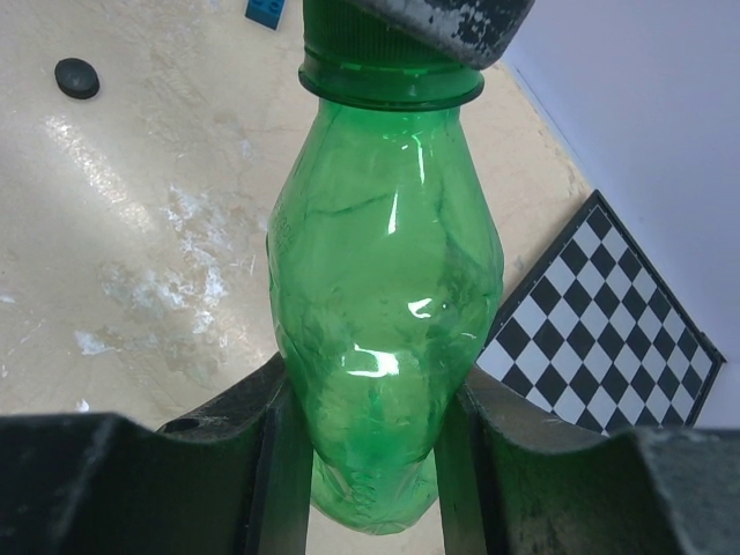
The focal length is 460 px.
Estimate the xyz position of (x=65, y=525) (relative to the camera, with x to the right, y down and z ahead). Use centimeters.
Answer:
(-2.1, 1.6, 3.1)

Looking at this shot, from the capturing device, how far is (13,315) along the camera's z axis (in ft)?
1.080

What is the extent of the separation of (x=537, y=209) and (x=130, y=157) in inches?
17.55

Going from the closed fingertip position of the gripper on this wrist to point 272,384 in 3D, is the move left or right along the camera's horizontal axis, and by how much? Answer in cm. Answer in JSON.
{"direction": "left", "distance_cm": 2.2}

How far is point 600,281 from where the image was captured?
1.840ft

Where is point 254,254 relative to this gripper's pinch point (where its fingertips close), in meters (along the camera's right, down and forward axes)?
(-0.110, -0.045, 0.260)

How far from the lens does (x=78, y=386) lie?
0.338m

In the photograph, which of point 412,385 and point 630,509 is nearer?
point 630,509

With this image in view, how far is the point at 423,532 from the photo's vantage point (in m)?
0.432

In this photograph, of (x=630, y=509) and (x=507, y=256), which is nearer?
(x=630, y=509)

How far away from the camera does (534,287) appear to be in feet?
1.688

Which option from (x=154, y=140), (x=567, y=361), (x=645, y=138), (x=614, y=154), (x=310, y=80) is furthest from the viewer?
(x=614, y=154)

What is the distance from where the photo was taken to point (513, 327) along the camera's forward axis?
19.40 inches

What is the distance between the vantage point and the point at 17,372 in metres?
0.324

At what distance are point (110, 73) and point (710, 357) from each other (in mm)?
788

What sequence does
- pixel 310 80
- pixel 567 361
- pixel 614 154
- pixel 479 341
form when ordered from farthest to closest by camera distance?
pixel 614 154
pixel 567 361
pixel 479 341
pixel 310 80

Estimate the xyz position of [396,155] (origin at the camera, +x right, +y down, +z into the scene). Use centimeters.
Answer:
(0.3, -2.3, 8.1)

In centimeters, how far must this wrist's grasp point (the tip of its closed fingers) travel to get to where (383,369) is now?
5.8

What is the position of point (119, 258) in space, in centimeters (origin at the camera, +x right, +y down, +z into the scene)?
(-20.9, -2.1, 36.4)

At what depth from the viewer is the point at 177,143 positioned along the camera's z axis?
397 millimetres

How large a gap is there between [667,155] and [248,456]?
25.46 inches

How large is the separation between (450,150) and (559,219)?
0.540 meters

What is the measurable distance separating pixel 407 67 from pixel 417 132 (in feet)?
0.037

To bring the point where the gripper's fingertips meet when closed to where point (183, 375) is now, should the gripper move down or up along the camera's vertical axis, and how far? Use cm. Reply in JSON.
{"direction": "down", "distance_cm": 5.6}

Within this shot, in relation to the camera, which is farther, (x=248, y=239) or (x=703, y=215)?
(x=703, y=215)

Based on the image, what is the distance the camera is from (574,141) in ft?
2.026

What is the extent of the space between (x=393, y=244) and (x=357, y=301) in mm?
13
